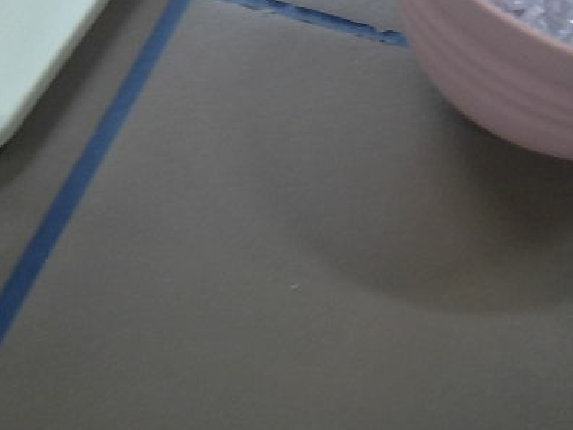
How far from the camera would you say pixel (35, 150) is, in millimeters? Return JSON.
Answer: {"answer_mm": 298}
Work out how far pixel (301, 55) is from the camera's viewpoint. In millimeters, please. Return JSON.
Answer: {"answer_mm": 339}
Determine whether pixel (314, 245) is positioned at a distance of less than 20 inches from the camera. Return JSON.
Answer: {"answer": true}
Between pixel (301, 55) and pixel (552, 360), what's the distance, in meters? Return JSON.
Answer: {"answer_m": 0.187}
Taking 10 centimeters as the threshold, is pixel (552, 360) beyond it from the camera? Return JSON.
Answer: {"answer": true}
